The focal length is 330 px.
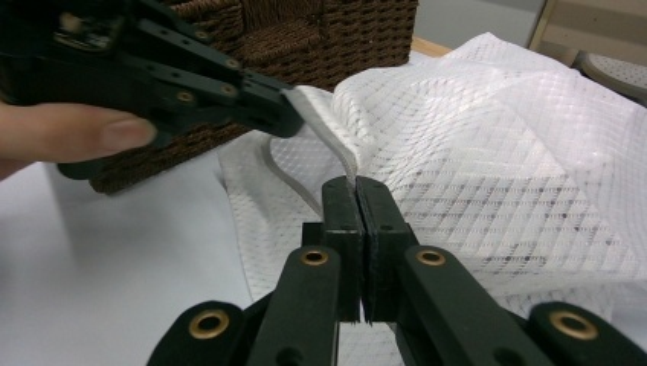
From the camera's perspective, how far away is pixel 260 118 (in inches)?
6.77

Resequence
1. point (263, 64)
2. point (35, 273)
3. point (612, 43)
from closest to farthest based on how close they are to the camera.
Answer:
point (35, 273) < point (263, 64) < point (612, 43)

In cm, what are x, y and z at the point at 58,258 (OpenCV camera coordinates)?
(-17.8, 5.1, 22.1)

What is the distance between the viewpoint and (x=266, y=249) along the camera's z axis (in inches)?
8.68

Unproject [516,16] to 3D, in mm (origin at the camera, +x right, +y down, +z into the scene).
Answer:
(700, -603, 1189)

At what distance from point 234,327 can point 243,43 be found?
260 mm

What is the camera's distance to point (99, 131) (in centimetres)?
13.1

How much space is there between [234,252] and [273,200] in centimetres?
4.4

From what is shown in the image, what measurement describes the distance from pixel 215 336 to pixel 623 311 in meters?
0.23

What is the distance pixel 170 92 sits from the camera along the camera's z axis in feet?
0.46

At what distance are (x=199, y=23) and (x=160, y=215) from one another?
0.14 m

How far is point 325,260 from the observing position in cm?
7.0

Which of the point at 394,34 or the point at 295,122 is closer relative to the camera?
the point at 295,122

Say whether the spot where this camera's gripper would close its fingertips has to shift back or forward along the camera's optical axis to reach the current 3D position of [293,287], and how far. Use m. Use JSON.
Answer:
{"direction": "back", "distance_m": 0.051}

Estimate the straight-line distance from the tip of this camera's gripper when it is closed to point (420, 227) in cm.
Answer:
4.5

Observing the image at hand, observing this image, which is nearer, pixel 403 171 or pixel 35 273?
pixel 403 171

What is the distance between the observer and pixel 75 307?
0.20 m

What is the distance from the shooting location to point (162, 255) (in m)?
0.22

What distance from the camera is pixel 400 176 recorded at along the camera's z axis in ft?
0.48

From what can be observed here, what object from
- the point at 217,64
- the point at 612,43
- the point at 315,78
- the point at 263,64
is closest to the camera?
the point at 217,64

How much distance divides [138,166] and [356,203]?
23.2cm

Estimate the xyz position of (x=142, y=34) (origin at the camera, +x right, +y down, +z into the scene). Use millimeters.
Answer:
(-83, -69, 152)

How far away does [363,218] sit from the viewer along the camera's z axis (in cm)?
8.8

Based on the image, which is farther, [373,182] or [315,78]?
[315,78]

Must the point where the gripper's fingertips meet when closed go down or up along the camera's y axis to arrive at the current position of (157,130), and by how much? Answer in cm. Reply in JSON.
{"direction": "up", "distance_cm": 3.0}

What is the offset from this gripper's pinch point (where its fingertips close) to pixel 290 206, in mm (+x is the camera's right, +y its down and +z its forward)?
(-31, 10, 117)
